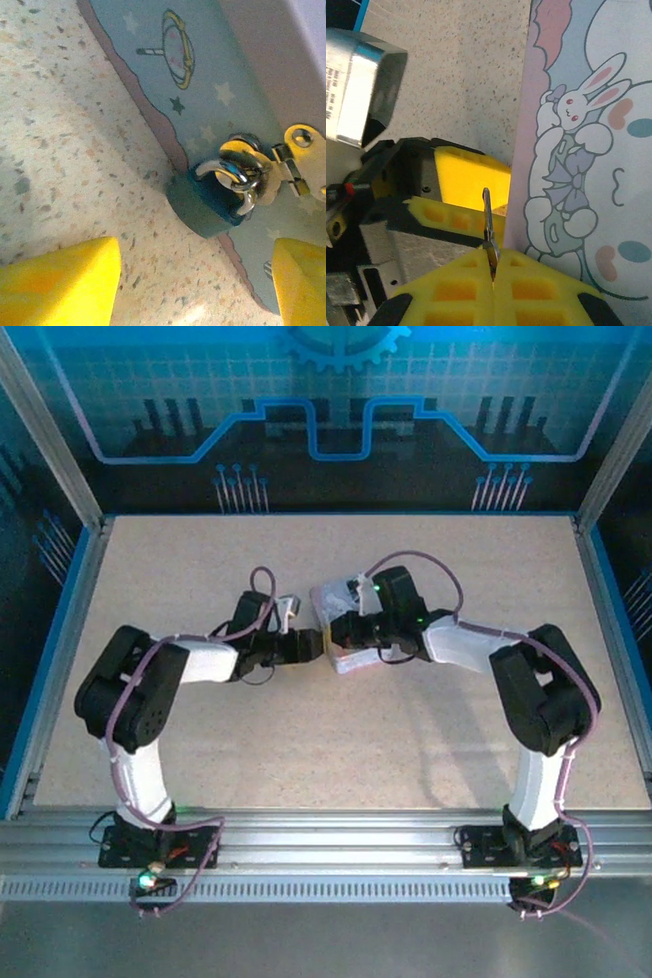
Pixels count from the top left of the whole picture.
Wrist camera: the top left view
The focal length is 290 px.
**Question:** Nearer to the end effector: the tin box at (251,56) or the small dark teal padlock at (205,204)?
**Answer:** The small dark teal padlock is the nearer one.

